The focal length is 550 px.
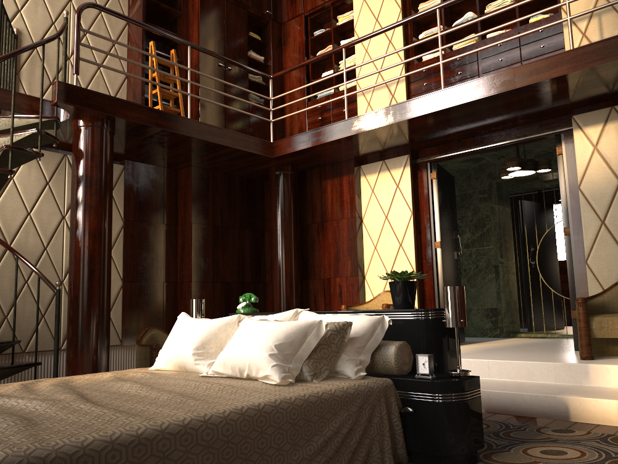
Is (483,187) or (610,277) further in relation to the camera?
(483,187)

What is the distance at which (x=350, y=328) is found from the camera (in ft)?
8.08

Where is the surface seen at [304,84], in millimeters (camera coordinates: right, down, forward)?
(-51, -1741, 6465)

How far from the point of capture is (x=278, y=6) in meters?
6.78

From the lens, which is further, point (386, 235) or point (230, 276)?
point (230, 276)

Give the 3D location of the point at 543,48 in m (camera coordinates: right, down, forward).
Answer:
(1.99, -1.55, 4.64)

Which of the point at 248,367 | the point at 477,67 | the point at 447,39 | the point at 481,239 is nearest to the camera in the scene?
the point at 248,367

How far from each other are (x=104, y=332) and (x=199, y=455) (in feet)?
9.31

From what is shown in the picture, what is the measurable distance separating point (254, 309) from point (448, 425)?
1.64 meters

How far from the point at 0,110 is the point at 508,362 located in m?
4.13

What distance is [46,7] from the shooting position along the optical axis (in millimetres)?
5065

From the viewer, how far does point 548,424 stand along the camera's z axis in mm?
3048

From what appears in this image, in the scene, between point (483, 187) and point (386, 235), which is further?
point (483, 187)

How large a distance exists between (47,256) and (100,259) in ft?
3.12

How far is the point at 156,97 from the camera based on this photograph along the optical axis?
5.89 metres

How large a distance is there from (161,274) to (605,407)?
4142 mm

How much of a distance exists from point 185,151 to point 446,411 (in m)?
3.79

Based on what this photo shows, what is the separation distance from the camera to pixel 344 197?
574 cm

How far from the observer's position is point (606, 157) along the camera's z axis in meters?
4.20

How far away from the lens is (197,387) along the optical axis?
2.12 m

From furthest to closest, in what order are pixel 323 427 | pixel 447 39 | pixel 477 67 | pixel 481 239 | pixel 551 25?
pixel 481 239
pixel 447 39
pixel 477 67
pixel 551 25
pixel 323 427

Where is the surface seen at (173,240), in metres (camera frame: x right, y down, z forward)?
(-1.44, 0.09, 5.80)

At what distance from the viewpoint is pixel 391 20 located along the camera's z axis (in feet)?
18.5
